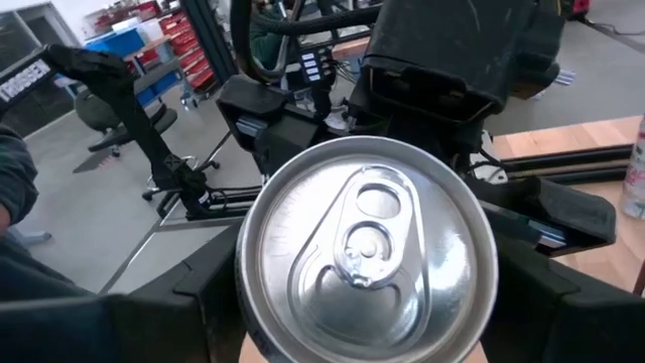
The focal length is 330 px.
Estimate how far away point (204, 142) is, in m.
3.47
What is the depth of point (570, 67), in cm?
251.1
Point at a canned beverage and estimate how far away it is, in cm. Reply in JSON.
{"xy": [368, 255], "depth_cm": 7.3}
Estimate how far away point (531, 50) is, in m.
0.11
